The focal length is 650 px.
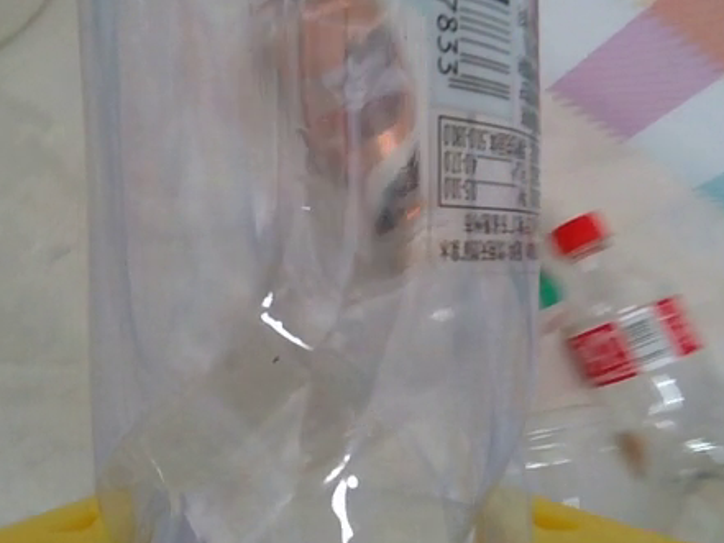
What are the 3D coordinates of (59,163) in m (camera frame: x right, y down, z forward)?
(-0.131, -0.047, 0.269)

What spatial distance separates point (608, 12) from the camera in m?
0.46

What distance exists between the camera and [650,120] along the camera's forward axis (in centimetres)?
53.5

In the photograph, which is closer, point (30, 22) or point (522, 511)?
point (522, 511)

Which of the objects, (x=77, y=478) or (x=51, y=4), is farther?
(x=51, y=4)

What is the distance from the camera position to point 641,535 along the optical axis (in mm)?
76

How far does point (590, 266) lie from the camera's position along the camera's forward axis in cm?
38.7

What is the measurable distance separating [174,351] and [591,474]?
0.28 metres

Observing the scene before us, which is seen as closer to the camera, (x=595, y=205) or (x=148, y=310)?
(x=148, y=310)

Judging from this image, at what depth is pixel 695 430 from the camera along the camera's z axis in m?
0.43

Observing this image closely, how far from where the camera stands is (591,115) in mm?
537

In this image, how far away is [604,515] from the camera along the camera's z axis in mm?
361

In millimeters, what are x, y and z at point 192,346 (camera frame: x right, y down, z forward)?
(-48, 21, 178)

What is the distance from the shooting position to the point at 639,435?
1.319ft

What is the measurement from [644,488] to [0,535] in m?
0.39

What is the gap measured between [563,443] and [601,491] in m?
0.03

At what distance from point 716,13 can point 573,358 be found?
0.26 m
